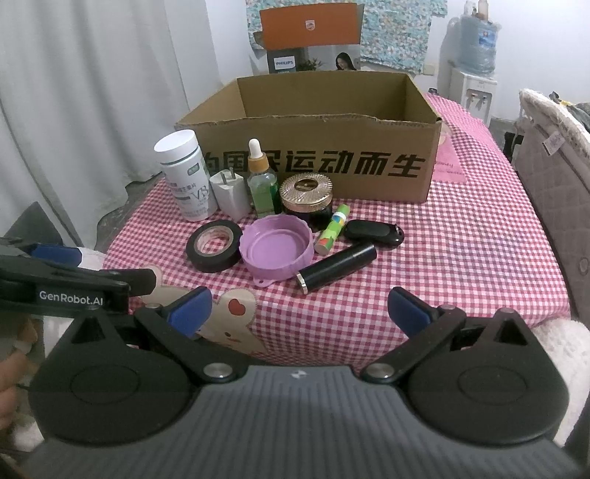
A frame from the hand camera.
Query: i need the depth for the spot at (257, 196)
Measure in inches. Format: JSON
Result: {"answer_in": 12.0}
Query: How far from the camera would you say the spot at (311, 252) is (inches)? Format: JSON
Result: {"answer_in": 10.4}
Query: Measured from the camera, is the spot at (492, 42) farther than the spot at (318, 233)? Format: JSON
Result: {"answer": true}
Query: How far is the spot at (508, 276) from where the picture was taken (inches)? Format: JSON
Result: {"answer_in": 9.0}
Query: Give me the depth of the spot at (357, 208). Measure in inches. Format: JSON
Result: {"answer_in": 12.9}
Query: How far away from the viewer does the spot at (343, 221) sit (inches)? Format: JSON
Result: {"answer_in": 11.7}
